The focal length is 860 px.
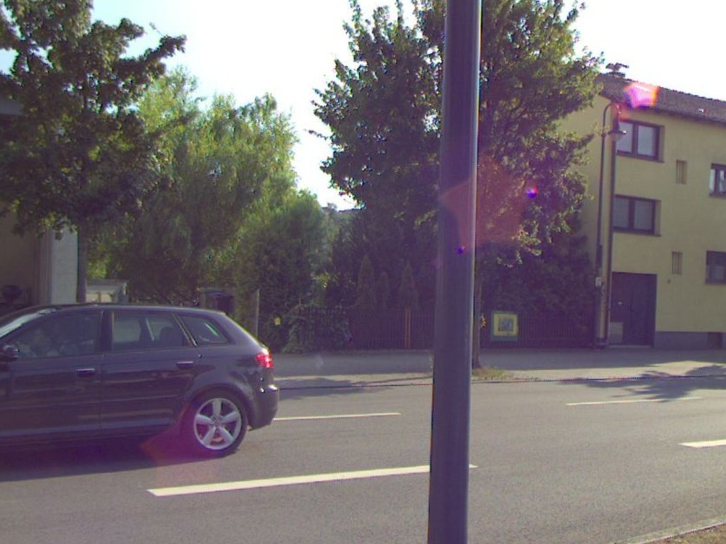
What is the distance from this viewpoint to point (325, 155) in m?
17.0

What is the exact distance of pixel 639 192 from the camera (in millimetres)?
26276

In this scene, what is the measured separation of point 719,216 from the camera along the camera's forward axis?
28.1 meters

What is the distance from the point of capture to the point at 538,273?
81.6 ft

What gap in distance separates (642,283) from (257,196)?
1251 cm

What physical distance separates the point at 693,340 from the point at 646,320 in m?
2.08

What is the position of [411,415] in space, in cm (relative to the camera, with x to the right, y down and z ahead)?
(62, 174, 1077)

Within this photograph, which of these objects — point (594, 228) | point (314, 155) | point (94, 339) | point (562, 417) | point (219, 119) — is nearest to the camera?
point (94, 339)

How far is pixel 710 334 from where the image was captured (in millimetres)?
28242

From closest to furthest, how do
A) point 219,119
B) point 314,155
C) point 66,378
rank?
point 66,378, point 314,155, point 219,119

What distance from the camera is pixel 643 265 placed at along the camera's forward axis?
26.3 metres

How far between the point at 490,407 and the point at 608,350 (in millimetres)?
12163

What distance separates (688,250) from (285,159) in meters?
13.8

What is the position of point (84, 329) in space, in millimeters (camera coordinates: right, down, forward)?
(-2490, 498, 7748)

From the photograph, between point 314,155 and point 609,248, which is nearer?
point 314,155

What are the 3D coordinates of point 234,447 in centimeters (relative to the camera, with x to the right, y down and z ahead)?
(-125, 164, 832)

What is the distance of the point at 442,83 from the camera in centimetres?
267

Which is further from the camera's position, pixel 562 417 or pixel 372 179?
pixel 372 179

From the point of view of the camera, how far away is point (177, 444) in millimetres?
8346

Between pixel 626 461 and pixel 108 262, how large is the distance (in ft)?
86.1

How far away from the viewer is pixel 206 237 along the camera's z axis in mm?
28286

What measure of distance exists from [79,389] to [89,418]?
0.27 metres

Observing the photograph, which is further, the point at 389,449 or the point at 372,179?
the point at 372,179
